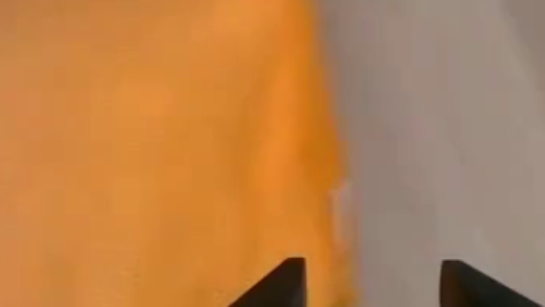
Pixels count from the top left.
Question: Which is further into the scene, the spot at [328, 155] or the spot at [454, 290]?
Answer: It would be the spot at [328, 155].

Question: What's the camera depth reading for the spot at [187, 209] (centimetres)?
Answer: I'd say 17 cm.

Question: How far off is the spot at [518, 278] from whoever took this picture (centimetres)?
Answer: Roughly 18 cm from the viewpoint.

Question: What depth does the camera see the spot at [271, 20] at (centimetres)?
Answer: Looks like 18 cm.

